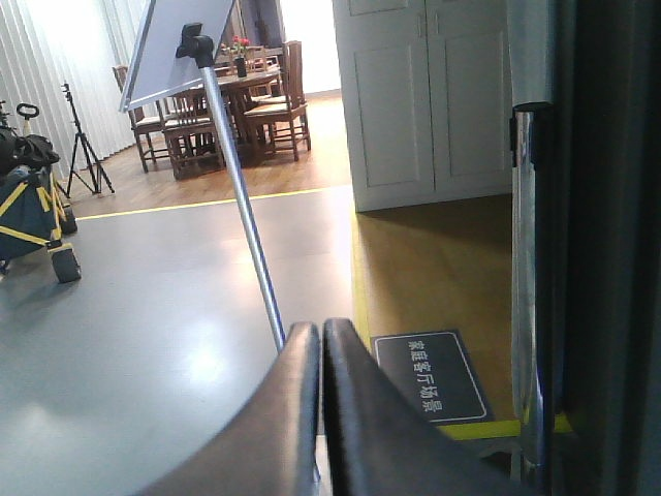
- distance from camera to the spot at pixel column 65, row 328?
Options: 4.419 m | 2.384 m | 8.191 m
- 2.384 m
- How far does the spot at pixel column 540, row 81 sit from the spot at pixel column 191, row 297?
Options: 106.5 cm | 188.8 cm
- 188.8 cm
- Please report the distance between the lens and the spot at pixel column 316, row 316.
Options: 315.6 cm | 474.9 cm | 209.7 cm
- 209.7 cm
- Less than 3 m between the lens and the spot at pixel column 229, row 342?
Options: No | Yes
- Yes
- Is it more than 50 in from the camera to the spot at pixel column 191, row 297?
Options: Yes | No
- Yes
